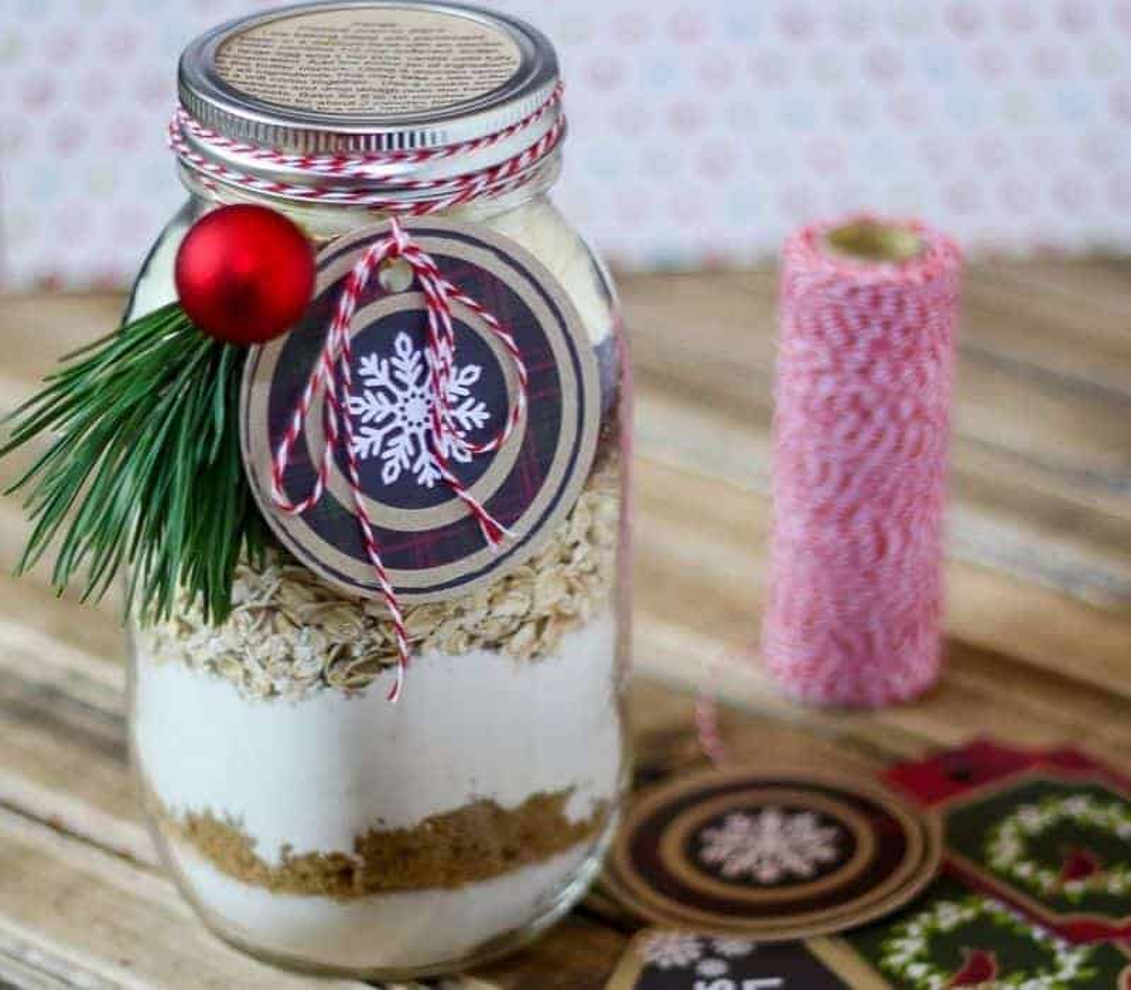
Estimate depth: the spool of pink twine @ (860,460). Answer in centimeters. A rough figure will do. 71 cm.
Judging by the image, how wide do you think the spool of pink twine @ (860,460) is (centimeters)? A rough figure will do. 4 cm.
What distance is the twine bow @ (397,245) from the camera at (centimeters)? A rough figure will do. 57 cm.
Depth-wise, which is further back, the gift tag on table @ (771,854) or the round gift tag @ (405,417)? The gift tag on table.
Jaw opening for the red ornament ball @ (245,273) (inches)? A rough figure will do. 1 in.
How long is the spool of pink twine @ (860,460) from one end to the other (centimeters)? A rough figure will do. 11 cm.
